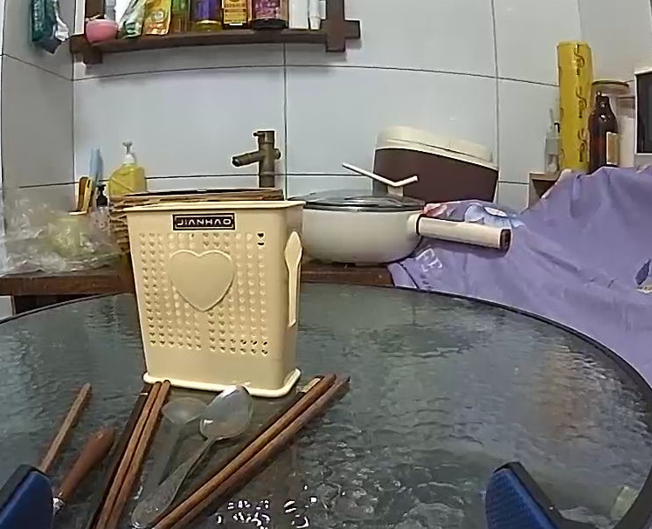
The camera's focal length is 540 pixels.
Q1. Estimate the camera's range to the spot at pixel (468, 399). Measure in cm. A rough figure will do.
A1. 43 cm.

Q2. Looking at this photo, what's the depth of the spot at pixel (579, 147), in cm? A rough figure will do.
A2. 126 cm.

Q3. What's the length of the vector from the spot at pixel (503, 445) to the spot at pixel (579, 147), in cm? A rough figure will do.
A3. 114 cm.

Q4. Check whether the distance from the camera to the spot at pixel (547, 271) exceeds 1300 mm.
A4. No.

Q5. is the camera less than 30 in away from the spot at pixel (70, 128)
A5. No.

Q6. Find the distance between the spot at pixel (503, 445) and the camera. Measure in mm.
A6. 349 mm.

